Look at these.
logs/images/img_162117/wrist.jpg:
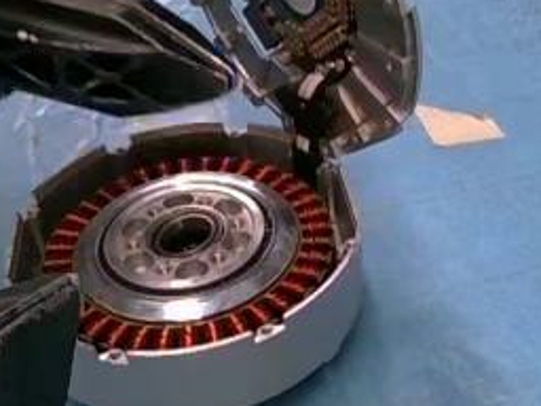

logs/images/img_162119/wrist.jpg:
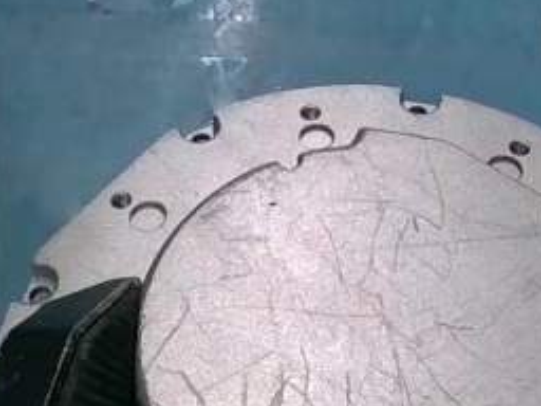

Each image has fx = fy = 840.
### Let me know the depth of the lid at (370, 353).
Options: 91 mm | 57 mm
91 mm

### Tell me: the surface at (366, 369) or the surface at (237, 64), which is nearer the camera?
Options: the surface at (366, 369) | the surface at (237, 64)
the surface at (366, 369)

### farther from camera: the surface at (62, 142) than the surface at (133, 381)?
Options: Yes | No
Yes

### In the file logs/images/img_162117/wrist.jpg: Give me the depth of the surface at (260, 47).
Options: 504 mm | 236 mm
236 mm

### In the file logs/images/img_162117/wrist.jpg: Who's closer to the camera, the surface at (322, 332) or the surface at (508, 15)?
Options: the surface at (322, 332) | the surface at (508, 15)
the surface at (322, 332)

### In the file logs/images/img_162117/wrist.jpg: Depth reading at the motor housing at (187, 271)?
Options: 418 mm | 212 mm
212 mm

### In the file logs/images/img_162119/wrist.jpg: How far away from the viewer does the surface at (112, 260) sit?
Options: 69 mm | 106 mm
106 mm

